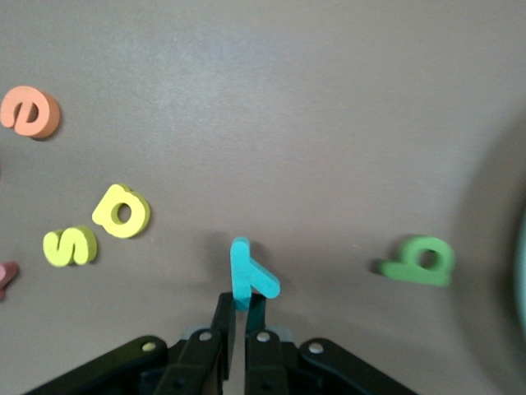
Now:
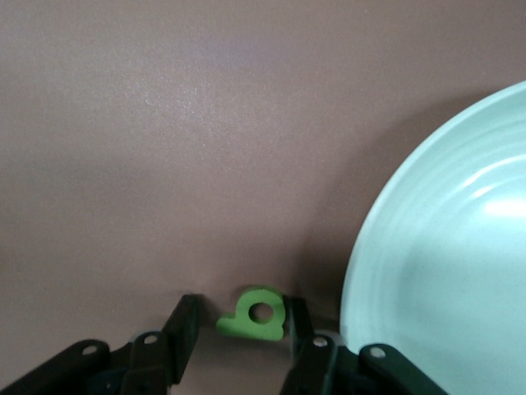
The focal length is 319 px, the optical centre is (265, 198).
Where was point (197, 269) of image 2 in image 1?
[363, 218]
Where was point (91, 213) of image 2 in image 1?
[262, 161]
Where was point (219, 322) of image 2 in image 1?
[387, 268]
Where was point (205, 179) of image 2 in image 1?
[377, 133]
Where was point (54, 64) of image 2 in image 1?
[234, 15]
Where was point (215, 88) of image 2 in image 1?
[392, 46]
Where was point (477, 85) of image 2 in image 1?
out of view
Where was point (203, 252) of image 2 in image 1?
[370, 202]
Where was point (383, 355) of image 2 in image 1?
on the gripper
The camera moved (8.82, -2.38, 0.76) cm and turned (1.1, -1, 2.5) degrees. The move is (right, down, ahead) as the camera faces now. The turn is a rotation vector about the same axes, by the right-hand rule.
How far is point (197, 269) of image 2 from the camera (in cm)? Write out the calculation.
Same point in image 1: (363, 218)
Lens distortion: small
With the camera's turn undone = (363, 218) rotated by (-1.1, 1, -2.5) degrees = (370, 220)
Shift in x = 370 − 197 = 173 px
Pixels from centre = 370 − 265 = 105 px
Depth = (focal length × move right − pixels from centre × move ahead) / shift = (319 × 8.82 − 105 × 0.76) / 173 = (2813.58 − 79.8) / 173 = 2733.78 / 173 = 15.8 cm
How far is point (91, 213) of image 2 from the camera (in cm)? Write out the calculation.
Same point in image 1: (262, 161)
Lens distortion: small
With the camera's turn undone = (262, 161) rotated by (-1.1, 1, -2.5) degrees = (266, 167)
Shift in x = 266 − 91 = 175 px
Pixels from centre = 266 − 265 = 1 px
Depth = (focal length × move right − pixels from centre × move ahead) / shift = (319 × 8.82 − 1 × 0.76) / 175 = (2813.58 − 0.76) / 175 = 2812.82 / 175 = 16.1 cm
